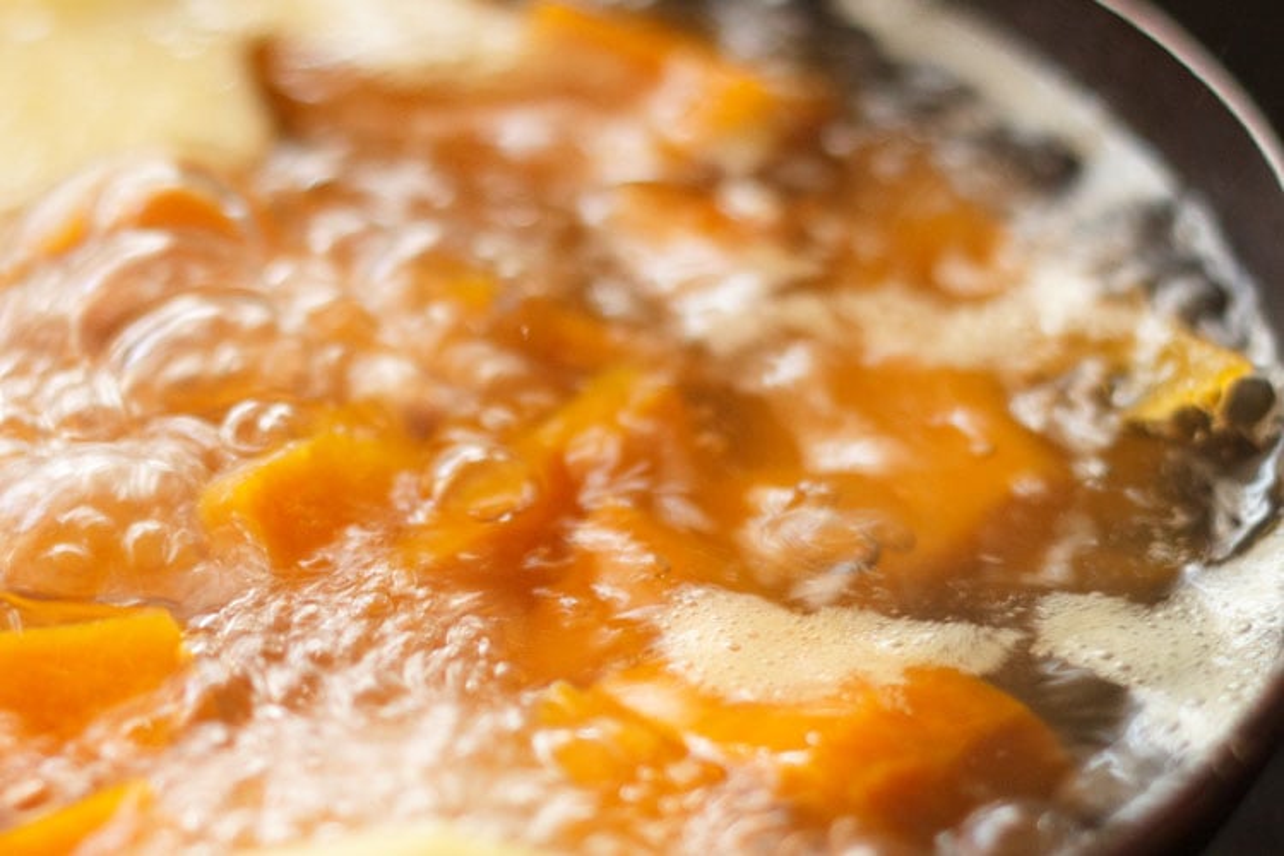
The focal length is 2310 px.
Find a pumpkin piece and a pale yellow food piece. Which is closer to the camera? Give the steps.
Pumpkin piece: at (870, 745), depth: about 25.1 cm
Pale yellow food piece: at (1185, 377), depth: about 29.8 cm
Comparison: 25.1 < 29.8
Closer to the camera: pumpkin piece
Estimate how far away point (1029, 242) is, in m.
0.325
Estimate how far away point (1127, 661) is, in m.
0.264
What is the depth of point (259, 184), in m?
0.333
